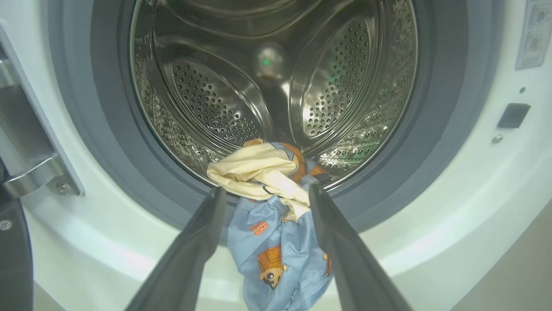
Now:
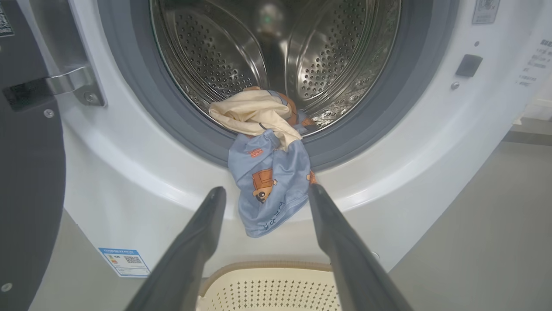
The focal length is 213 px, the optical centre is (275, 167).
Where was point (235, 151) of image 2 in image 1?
[236, 228]
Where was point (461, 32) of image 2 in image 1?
[503, 79]
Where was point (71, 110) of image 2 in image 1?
[44, 201]
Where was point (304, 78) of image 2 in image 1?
[309, 116]
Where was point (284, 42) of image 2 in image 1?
[286, 83]
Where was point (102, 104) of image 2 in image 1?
[78, 193]
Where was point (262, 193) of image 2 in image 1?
[270, 275]
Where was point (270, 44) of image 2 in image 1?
[271, 87]
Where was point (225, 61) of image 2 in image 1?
[226, 107]
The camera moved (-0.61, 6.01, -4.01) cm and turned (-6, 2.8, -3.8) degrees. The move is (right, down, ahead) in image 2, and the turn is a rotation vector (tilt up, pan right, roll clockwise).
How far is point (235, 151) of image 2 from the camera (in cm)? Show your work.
Match in image 1: (236, 228)
Lens distortion: small
Without the rotation = (236, 228) rotated by (6, -2.8, 3.8) degrees = (223, 202)
Disparity in y = 202 - 151 = 51 px
Pixels from centre = 202 - 167 = 35 px
Depth = (focal length · move down - pixels from centre · move ahead) / disparity = (213 · 6.01 - 35 · (-4.01)) / 51 = (1280.13 - (-140.35)) / 51 = 1420.48 / 51 = 27.9 cm
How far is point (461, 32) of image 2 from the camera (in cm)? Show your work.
Match in image 1: (503, 79)
Lens distortion: too large to triangulate
Depth by eye ≈ 20.2 cm
